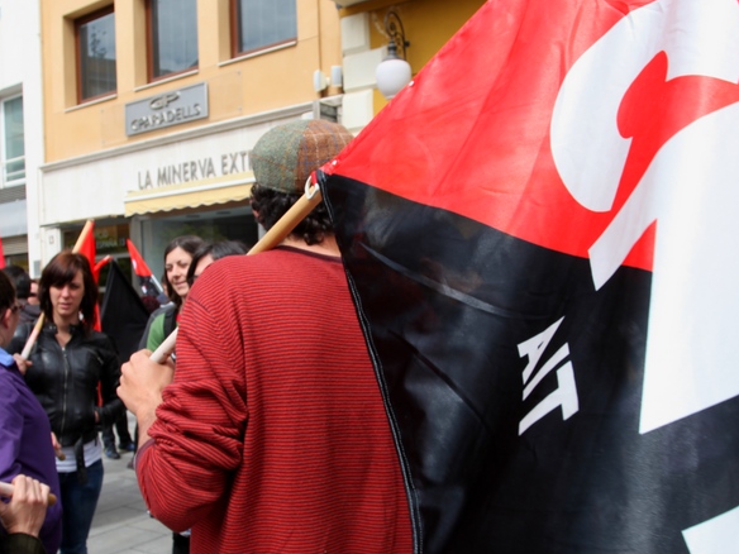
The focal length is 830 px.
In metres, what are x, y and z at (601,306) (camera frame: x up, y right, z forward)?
(-0.05, 0.34, 1.22)

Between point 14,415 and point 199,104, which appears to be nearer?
point 14,415

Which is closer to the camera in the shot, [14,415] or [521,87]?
[521,87]

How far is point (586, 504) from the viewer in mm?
1149

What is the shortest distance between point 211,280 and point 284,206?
263mm

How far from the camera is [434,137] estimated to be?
134cm

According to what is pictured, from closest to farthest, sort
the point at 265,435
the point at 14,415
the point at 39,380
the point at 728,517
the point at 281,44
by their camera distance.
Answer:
the point at 728,517 → the point at 265,435 → the point at 14,415 → the point at 39,380 → the point at 281,44

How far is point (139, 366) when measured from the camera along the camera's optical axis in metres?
1.81

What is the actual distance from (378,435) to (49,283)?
2.88 metres

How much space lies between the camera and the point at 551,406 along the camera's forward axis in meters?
1.19

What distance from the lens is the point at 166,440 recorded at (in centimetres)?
149

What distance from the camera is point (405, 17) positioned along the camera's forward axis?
35.9ft

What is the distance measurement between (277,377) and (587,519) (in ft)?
1.96

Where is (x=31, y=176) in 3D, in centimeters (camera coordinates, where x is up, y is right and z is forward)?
(181, -617, 1500)

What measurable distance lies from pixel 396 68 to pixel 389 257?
856 cm

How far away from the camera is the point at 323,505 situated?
1.52 m

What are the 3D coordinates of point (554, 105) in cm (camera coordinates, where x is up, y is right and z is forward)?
(26, 28, 131)

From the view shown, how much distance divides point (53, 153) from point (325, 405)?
14.6 metres

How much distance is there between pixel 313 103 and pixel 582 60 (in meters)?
10.2

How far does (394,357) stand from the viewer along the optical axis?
4.06ft

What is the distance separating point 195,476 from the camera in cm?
145

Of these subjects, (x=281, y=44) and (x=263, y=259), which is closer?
(x=263, y=259)

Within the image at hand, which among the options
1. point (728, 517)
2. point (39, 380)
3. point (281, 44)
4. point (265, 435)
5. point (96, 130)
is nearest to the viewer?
point (728, 517)
